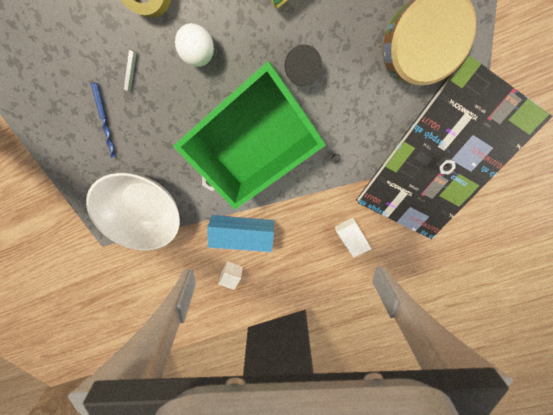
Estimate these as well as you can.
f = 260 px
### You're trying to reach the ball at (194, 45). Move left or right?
Left

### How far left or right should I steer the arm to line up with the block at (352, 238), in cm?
12.8 centimeters to the right

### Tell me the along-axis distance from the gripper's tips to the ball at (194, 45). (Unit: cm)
About 22.5 centimeters

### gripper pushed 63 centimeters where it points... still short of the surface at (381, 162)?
No

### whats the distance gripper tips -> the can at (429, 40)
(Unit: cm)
About 29.5 centimeters

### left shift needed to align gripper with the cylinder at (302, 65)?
No

